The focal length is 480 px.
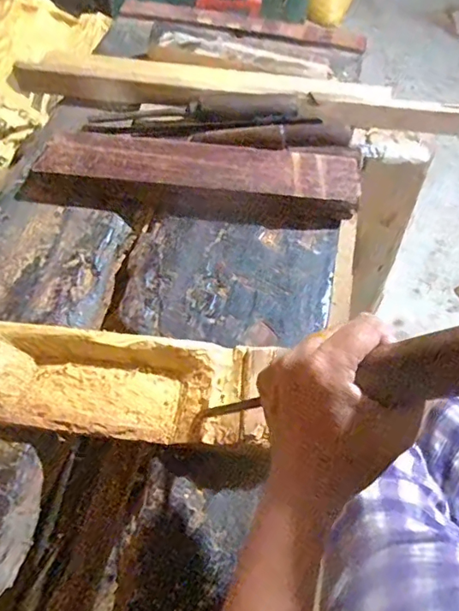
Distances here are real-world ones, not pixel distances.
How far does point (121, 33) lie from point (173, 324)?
527mm

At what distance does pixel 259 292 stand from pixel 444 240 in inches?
44.53

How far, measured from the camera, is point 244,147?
0.57 meters

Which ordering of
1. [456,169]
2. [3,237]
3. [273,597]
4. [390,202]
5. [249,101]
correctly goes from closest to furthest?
[273,597]
[3,237]
[249,101]
[390,202]
[456,169]

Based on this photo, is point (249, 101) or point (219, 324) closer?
point (219, 324)

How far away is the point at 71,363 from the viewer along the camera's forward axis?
437mm

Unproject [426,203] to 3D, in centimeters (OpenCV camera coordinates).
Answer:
(61.1, -31.7, 149.7)

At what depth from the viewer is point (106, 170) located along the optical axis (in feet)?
1.77

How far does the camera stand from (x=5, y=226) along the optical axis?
0.54m

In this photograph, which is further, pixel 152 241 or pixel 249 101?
pixel 249 101

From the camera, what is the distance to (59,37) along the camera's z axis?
140.4 cm

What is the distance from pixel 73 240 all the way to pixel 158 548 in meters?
0.33

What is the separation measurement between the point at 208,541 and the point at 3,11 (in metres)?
1.49

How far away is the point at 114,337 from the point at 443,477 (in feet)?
1.46

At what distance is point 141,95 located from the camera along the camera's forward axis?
2.102 feet

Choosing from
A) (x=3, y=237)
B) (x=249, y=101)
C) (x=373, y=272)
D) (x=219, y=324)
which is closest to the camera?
(x=219, y=324)

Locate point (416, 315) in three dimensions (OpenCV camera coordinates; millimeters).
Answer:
(512, 27, 1323)

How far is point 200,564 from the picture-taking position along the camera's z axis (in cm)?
36.9

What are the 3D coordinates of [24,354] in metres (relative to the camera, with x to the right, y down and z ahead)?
(-0.182, 0.044, 0.430)

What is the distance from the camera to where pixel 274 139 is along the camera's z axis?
22.42 inches

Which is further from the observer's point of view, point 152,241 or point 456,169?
point 456,169

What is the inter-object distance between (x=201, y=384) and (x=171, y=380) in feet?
0.11

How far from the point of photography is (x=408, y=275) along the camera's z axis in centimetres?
139.5
